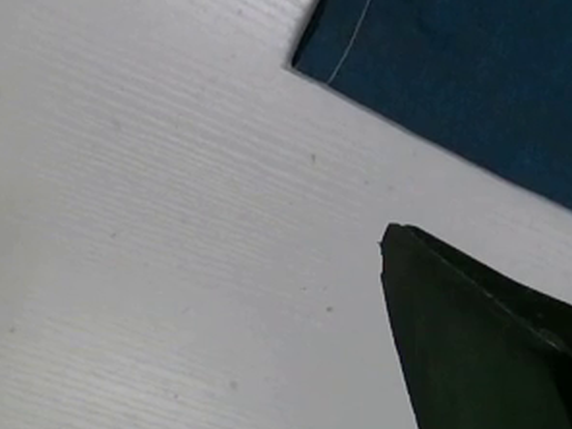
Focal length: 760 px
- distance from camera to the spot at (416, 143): 0.361 meters
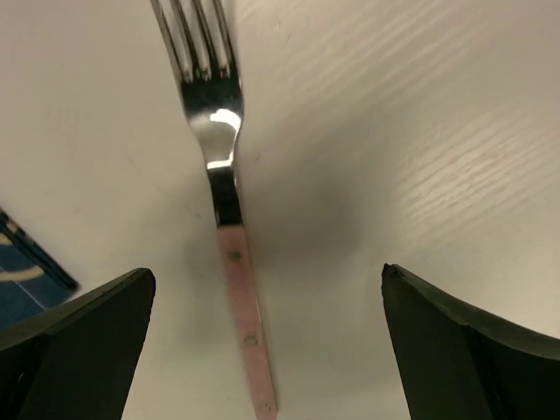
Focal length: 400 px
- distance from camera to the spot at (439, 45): 0.139 meters
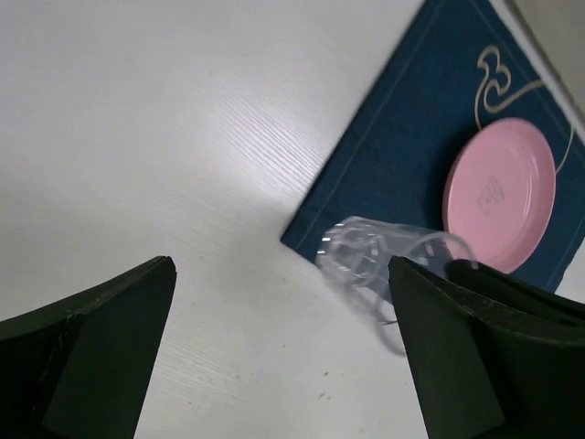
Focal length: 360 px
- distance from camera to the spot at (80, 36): 0.266 meters
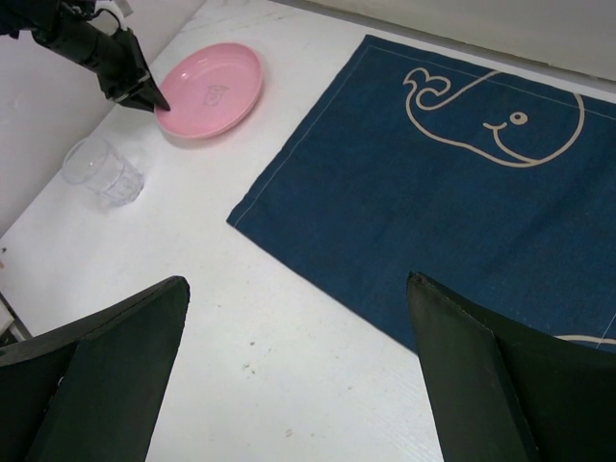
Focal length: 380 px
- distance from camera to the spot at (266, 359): 0.450 meters
